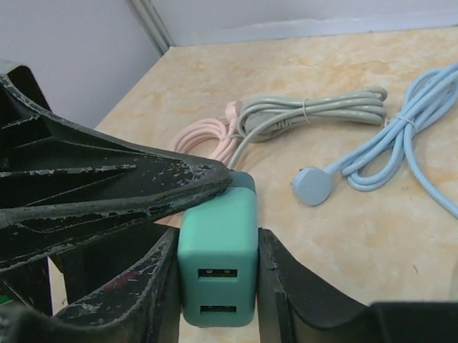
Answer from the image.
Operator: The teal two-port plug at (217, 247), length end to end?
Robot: It comes to about 0.045 m.
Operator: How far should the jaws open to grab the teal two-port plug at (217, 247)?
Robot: That'd be about 0.025 m.
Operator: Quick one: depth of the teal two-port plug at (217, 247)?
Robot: 0.118 m from the camera.
